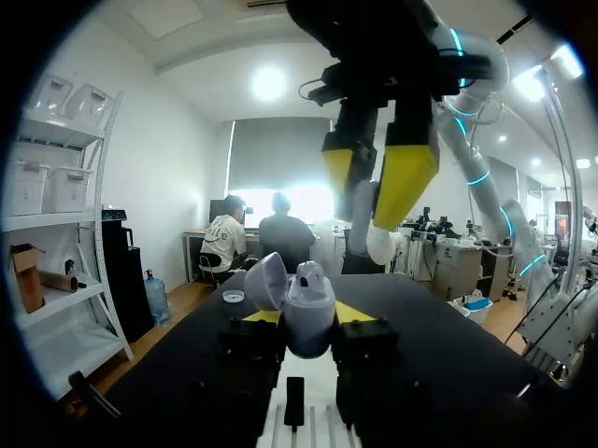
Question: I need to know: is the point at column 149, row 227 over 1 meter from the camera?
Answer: yes

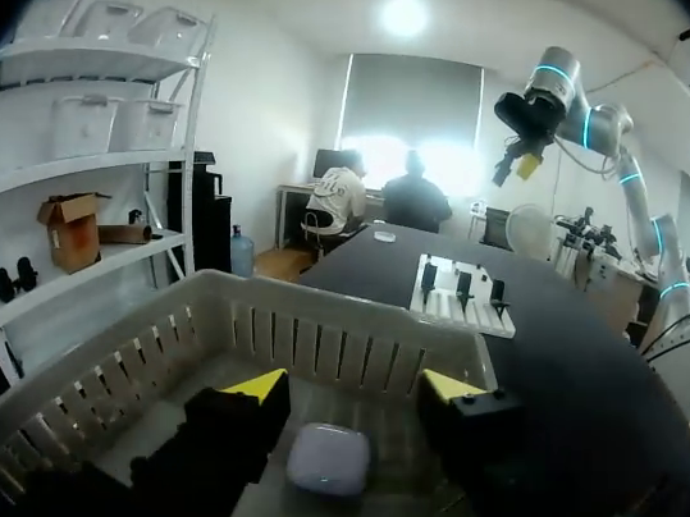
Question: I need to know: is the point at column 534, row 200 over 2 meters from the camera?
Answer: yes

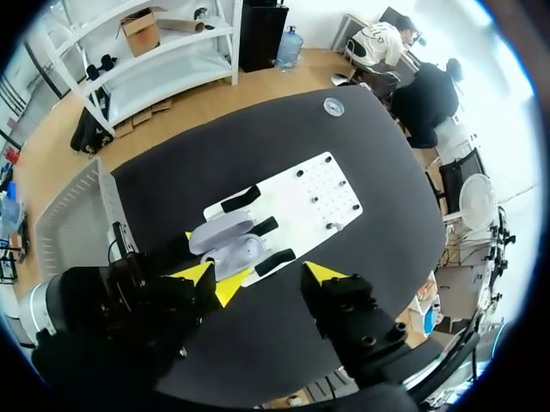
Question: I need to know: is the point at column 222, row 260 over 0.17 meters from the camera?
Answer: no

